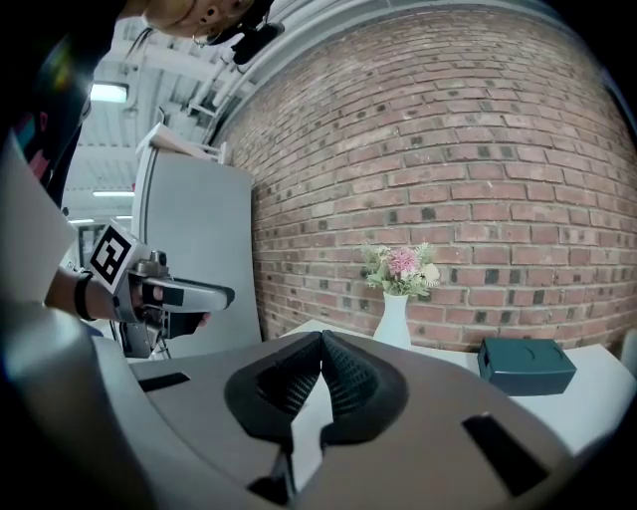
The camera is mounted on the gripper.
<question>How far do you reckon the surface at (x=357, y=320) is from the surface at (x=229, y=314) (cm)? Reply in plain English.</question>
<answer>Close to 65.3 cm.</answer>
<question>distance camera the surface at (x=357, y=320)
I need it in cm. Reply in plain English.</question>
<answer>That's 53.2 cm.</answer>
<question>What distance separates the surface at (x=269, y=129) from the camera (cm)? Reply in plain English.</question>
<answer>It's 78.8 cm away.</answer>
